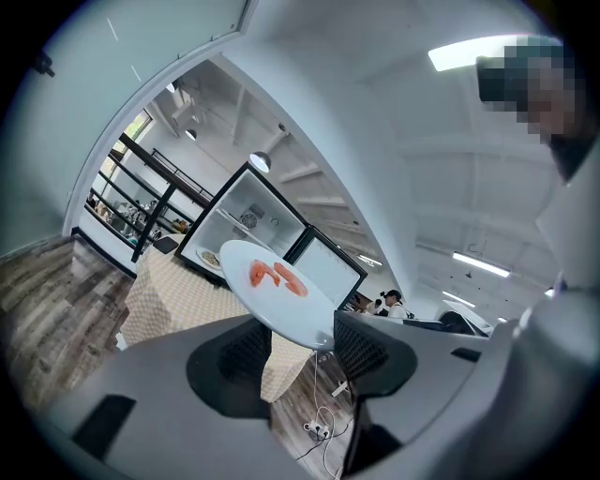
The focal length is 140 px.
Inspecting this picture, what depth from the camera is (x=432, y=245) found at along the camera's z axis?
319.6 centimetres

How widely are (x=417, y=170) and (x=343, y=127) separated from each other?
1.74 meters

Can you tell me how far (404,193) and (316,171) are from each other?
2.27m

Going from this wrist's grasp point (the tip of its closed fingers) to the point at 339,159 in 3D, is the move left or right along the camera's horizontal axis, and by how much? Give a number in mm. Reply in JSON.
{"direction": "right", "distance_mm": 480}

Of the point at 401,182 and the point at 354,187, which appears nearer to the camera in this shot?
the point at 354,187

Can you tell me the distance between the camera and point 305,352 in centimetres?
52.8

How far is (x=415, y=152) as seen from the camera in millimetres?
1844

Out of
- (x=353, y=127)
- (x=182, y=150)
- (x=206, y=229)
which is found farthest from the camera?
(x=182, y=150)

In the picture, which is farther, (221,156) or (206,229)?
(221,156)

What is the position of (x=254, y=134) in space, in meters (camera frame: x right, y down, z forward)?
(-1.381, -3.151, 3.493)

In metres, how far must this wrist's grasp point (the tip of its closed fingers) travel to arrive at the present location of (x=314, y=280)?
0.59

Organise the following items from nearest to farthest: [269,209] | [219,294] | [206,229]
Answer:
[219,294], [206,229], [269,209]

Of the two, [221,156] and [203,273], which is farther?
[221,156]

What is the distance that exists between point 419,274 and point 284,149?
6.21 m

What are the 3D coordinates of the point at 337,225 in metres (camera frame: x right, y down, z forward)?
(1.259, -0.556, 4.911)

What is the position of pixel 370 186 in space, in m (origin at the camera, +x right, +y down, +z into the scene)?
(1.089, -0.867, 2.018)

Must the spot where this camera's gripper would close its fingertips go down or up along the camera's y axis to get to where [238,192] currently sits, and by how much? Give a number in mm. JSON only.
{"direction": "up", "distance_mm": 306}

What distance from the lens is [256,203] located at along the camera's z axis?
0.75m

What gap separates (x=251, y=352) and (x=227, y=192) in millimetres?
546

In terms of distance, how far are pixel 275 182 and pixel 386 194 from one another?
411.2cm

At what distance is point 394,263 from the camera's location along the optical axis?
9.912 feet

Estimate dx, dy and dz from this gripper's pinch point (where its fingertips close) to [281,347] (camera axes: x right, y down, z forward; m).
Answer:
(-0.085, 0.362, 0.366)

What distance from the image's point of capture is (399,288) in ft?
11.92

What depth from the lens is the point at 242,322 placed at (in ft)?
0.22

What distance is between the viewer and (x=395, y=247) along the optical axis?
9.398 ft

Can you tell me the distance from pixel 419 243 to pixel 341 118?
383.1 centimetres

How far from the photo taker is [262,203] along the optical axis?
2.498ft
